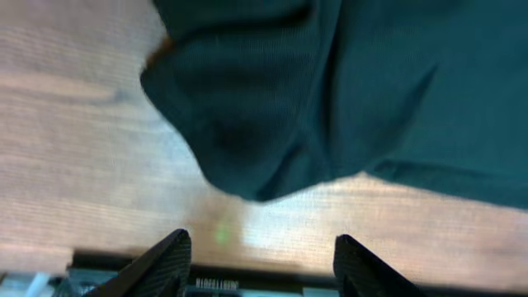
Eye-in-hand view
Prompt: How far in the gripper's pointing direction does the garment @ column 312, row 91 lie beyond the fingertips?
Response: 8.7 centimeters

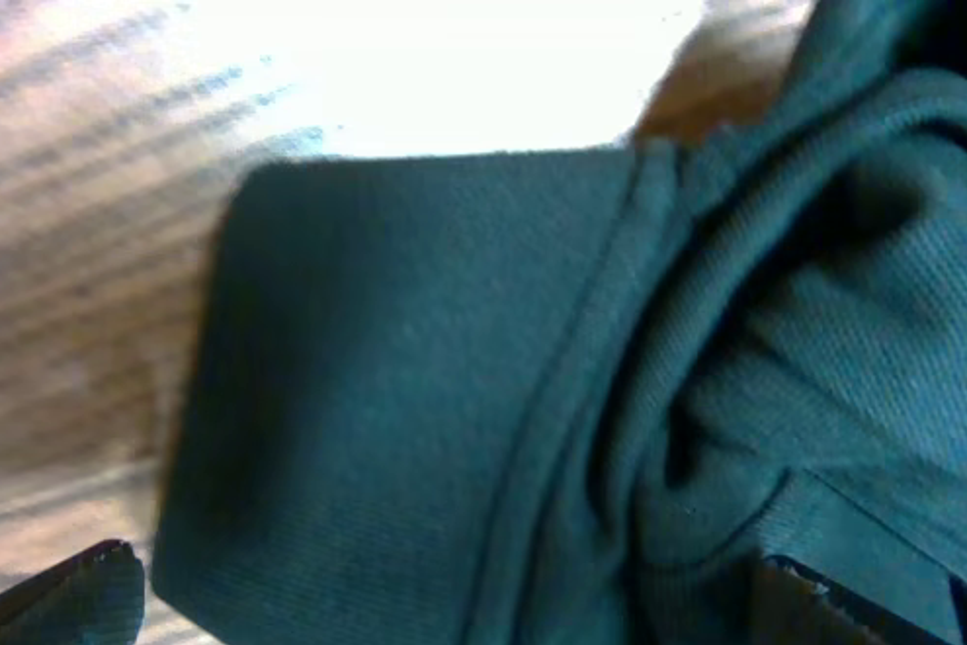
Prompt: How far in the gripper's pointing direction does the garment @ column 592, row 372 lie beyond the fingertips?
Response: 1.9 centimeters

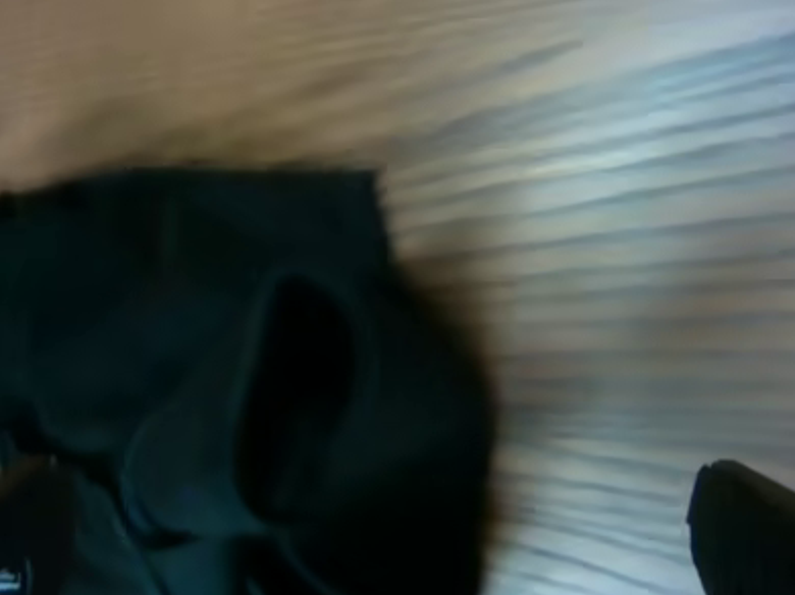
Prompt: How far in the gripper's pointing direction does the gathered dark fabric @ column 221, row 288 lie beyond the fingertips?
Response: 12.0 centimeters

